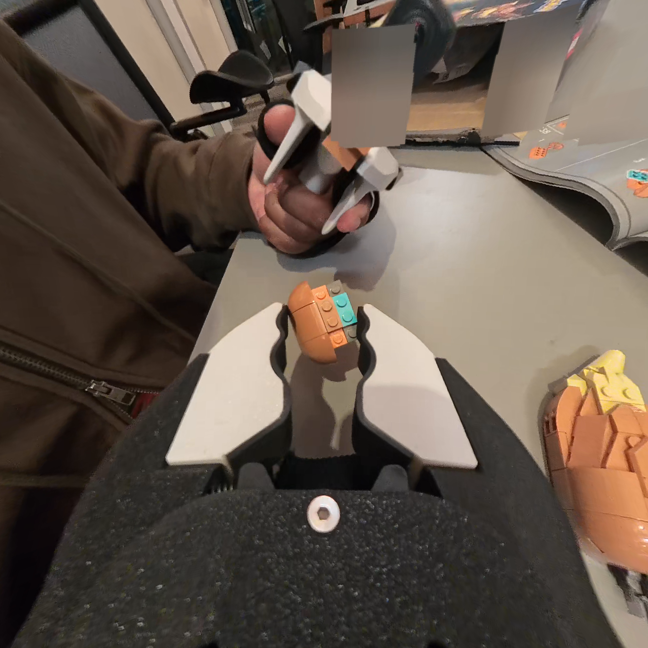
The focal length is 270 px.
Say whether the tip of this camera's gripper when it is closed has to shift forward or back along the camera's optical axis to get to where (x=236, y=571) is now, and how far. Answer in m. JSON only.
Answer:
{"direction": "back", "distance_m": 0.102}

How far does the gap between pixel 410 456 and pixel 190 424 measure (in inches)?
2.17

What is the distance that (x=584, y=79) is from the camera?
0.320 m

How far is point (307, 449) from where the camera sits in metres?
0.174

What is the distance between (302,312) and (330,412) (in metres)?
0.083

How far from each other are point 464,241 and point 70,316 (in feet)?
1.021

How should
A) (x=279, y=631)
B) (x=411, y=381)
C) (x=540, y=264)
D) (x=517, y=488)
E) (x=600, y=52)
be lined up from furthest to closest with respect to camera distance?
(x=600, y=52) > (x=540, y=264) > (x=411, y=381) > (x=517, y=488) > (x=279, y=631)

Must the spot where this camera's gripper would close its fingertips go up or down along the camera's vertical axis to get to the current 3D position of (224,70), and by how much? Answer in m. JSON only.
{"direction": "up", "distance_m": 0.355}

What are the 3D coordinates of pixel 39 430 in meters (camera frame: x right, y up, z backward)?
(-0.176, -0.066, -0.168)

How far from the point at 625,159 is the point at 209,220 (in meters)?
0.353

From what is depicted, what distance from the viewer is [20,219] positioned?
0.565 ft

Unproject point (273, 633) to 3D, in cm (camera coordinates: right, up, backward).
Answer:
(-0.7, -4.3, -3.8)

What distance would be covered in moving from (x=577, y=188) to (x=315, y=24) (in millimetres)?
1922

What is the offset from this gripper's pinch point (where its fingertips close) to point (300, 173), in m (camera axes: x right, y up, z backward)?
(-0.017, 0.105, -0.059)

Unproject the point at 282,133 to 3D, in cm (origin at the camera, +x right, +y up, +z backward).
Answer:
(-2.4, 11.1, -15.9)

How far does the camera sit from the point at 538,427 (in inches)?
5.88

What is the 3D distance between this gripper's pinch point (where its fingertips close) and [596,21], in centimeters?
55.0

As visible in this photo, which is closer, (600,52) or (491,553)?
(491,553)

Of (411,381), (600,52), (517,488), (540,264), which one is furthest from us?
(600,52)

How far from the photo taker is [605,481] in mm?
108

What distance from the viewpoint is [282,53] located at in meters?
3.704

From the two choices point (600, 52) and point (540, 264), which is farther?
point (600, 52)

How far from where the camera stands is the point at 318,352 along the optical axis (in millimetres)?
133

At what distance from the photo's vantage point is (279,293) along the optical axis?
255mm

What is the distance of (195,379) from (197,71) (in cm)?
344.2

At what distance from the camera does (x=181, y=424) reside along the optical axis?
0.229 feet
